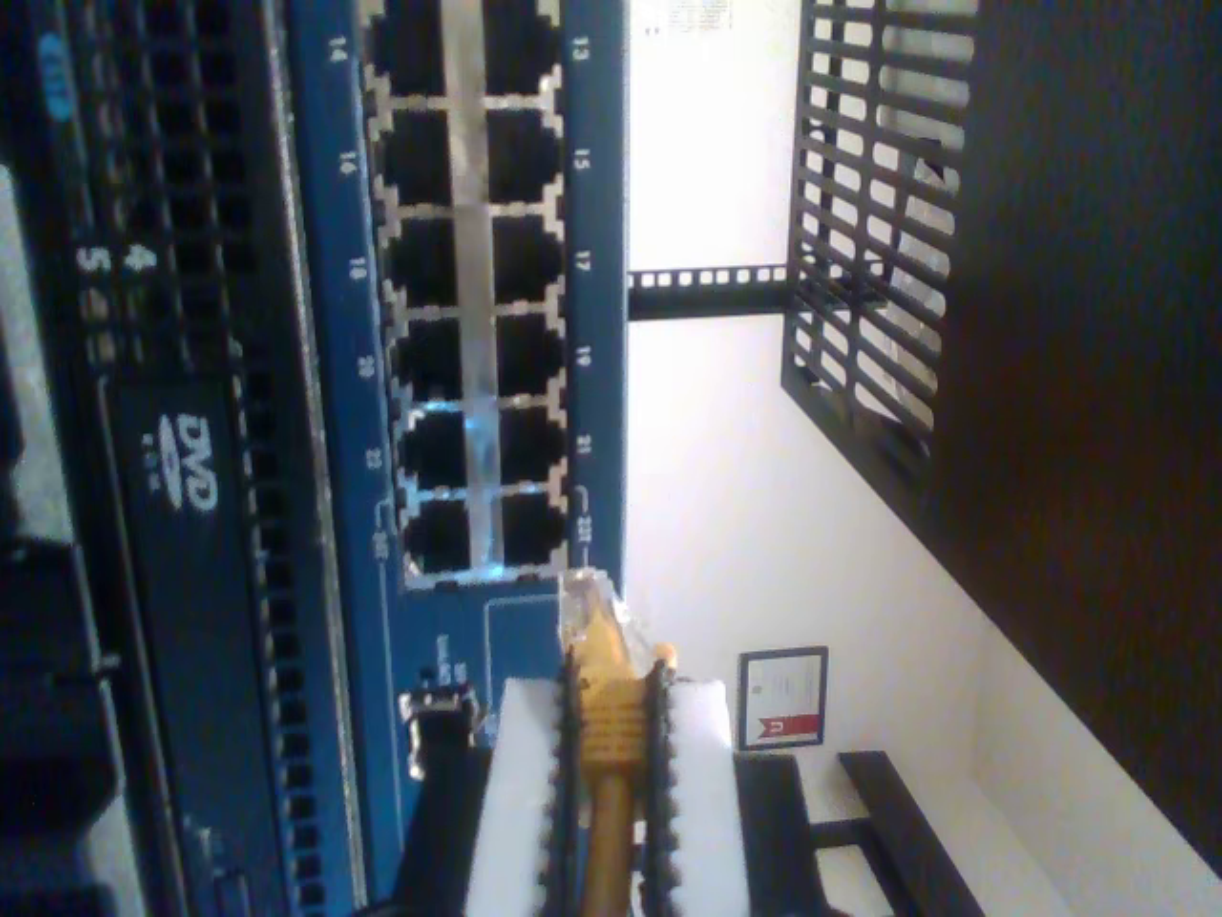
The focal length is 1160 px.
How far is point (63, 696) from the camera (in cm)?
16.6
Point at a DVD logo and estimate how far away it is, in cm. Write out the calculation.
Location: (184, 440)
Edges: (183, 415), (192, 506)
Size in pixels = √((192 - 183)² + (506 - 415)²) = 91 px
True size ≈ 1.3 cm
Depth = focal length × true size / size in pixels = 1160 × 1.3 / 91 = 16.6 cm
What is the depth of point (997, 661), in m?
3.900
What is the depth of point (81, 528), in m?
0.157
